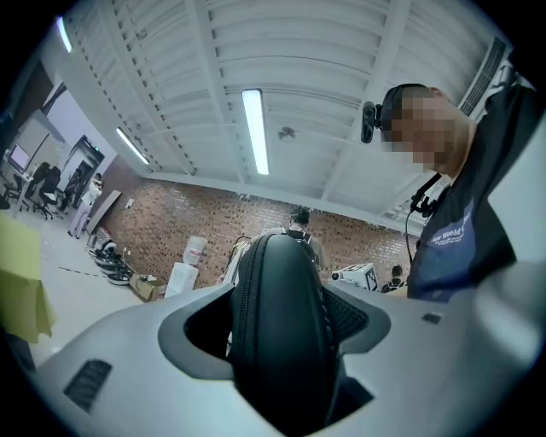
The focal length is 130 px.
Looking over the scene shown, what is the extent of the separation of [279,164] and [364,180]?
154.2 cm

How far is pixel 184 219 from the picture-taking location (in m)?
2.347

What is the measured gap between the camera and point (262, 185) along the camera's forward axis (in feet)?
8.789

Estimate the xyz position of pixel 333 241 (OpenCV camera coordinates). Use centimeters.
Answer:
(101.9, 39.1, 215.2)

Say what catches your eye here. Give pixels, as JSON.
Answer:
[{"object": "case", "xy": [281, 333]}]

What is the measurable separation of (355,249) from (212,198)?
9.719 feet

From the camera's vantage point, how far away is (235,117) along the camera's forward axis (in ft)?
5.018

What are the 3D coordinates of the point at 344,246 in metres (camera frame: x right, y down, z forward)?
(1.220, 0.483, 2.107)

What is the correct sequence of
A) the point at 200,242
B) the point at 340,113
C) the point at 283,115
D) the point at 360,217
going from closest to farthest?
1. the point at 340,113
2. the point at 283,115
3. the point at 200,242
4. the point at 360,217

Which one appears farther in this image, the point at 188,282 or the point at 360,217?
the point at 360,217

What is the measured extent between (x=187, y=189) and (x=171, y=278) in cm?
199.6

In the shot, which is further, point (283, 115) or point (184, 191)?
point (184, 191)

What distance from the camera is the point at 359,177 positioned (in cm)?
191.1

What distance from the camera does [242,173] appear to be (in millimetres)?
2484

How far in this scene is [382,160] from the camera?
1492 millimetres

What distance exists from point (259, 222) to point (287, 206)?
0.621m

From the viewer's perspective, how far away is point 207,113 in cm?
150.9

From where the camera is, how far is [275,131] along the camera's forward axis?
5.374 feet
